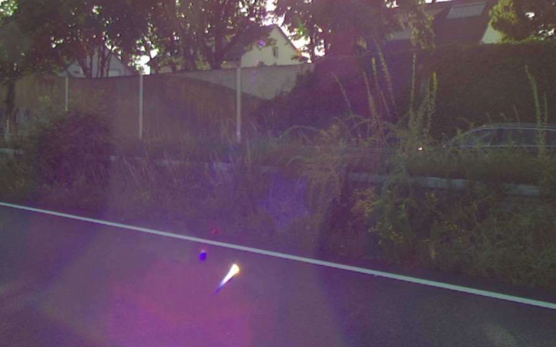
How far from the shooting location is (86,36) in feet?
128

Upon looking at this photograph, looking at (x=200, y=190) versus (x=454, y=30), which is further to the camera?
(x=454, y=30)

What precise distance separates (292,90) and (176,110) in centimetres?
644

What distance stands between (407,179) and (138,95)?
913 inches

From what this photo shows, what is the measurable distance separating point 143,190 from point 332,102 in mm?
13431

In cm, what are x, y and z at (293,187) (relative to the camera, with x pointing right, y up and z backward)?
(18, -16, -810)

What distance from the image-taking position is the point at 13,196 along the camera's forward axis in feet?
35.3

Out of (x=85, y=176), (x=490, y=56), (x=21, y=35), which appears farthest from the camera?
(x=21, y=35)

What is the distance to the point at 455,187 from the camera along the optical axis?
681 cm

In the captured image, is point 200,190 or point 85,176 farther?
point 85,176

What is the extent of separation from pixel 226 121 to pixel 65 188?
15.3m

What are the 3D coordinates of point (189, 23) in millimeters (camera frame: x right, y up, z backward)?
(-4750, 7728, -32972)

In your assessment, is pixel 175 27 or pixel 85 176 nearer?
pixel 85 176

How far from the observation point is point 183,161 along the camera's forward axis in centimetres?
928

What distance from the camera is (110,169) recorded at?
34.0 feet

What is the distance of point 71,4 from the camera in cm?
3339

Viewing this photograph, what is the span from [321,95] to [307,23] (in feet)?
21.5

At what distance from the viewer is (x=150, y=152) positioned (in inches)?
387

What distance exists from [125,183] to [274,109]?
14.2 metres

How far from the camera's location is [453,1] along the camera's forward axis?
4586 centimetres

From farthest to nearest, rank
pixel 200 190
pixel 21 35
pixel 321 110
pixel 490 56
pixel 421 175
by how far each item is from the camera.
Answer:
pixel 21 35 > pixel 321 110 > pixel 490 56 > pixel 200 190 > pixel 421 175

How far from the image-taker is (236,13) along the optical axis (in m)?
31.8

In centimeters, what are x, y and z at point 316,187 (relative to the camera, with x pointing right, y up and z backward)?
(45, -16, -777)
